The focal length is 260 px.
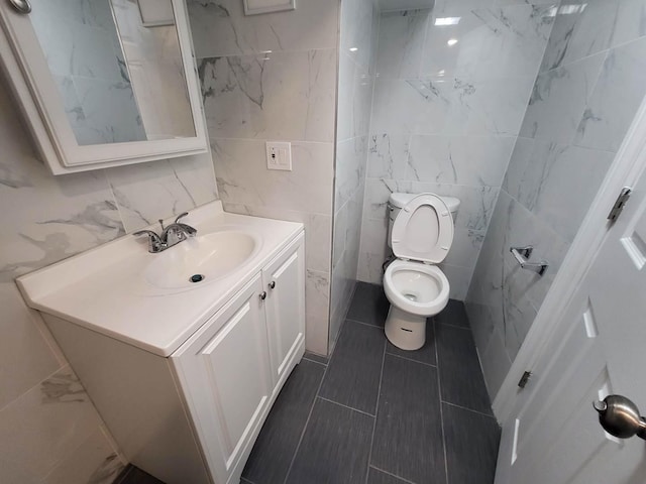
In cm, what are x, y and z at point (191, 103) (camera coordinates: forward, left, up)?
(103, 52, 55)

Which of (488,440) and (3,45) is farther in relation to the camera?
(488,440)

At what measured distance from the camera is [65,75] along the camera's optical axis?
2.29 feet

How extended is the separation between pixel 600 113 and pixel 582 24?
50cm

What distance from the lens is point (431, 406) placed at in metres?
1.31

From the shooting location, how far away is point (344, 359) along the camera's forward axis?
1557 mm

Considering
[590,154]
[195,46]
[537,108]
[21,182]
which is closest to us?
[21,182]

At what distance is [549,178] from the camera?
1.11 meters

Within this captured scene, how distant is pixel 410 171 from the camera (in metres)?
1.78

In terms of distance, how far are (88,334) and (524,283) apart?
1.60 metres

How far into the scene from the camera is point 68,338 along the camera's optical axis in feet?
2.43

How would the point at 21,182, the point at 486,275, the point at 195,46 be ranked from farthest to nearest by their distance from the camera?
the point at 486,275 > the point at 195,46 > the point at 21,182

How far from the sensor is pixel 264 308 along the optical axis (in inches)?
39.4

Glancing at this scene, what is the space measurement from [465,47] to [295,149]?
1.19m

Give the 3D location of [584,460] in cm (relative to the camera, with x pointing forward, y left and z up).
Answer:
(56, -56, -47)

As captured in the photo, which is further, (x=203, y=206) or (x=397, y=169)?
(x=397, y=169)

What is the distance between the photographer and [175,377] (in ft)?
2.01

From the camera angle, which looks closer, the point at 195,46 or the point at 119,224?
the point at 119,224

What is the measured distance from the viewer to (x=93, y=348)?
703 millimetres

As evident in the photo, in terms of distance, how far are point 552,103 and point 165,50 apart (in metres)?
1.66

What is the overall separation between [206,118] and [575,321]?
1.62m

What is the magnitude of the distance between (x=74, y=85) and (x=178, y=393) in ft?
2.90

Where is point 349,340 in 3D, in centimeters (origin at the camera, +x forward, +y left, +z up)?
(169, -17, -64)
